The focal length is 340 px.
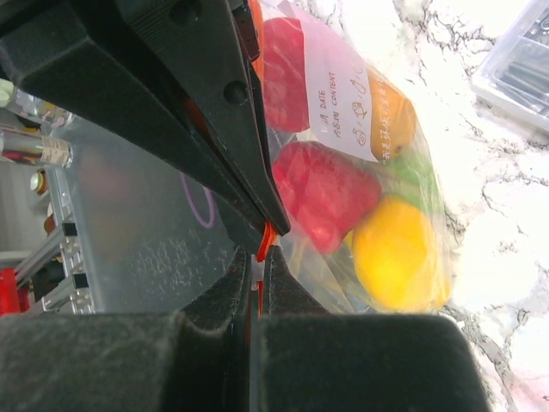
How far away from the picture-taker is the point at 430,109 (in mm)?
348

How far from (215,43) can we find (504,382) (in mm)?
368

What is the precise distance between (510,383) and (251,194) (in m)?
0.317

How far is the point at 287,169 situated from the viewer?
26.1cm

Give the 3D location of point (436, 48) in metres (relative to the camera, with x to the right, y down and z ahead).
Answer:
(0.169, -0.163, 0.347)

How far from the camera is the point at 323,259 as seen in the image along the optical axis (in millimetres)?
258

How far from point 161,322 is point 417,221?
0.845ft

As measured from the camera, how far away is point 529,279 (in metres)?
0.294

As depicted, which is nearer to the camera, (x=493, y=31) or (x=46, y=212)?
(x=493, y=31)

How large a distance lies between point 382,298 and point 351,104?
143mm

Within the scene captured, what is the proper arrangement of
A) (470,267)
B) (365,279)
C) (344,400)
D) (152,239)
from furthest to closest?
(152,239), (470,267), (365,279), (344,400)

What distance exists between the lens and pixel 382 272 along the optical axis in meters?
0.248

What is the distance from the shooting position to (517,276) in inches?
11.77

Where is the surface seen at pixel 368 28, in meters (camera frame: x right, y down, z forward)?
(0.109, -0.205, 0.389)

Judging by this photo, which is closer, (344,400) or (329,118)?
(344,400)

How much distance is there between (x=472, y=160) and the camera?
0.323m

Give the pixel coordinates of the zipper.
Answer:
(266, 241)

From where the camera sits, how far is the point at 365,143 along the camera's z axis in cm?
25.1
